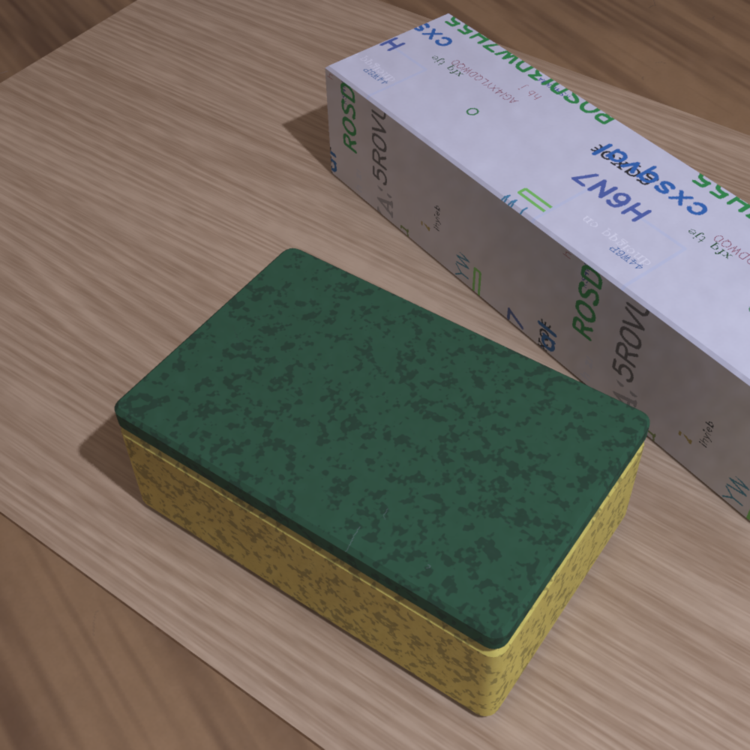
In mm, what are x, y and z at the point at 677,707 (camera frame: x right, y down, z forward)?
(60, 66, 216)

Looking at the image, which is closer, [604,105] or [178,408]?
[178,408]

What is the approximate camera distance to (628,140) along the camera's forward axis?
0.906 feet

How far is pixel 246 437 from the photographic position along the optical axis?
0.717 feet

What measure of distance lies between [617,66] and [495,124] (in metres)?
0.108

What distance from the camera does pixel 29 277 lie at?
0.992 ft

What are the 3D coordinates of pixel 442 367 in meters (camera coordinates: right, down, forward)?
(0.014, -0.002, 0.230)

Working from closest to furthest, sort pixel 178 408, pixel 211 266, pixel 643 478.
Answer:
1. pixel 178 408
2. pixel 643 478
3. pixel 211 266

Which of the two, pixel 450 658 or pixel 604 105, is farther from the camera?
pixel 604 105

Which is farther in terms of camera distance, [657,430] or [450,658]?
[657,430]

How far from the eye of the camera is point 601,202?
26.0 cm

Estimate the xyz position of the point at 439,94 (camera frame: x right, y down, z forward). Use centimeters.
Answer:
(1.7, -7.5, 29.1)

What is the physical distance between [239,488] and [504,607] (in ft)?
0.185

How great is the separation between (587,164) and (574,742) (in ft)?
0.453

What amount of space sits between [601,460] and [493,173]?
3.46 inches

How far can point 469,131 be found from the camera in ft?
0.918

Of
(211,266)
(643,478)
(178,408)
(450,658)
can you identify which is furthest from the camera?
(211,266)

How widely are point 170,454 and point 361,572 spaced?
4.7cm

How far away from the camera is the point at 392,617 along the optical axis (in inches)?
8.18

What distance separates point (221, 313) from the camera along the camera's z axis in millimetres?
242

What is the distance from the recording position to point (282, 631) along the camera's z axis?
228mm

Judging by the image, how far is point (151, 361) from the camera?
28.0 cm
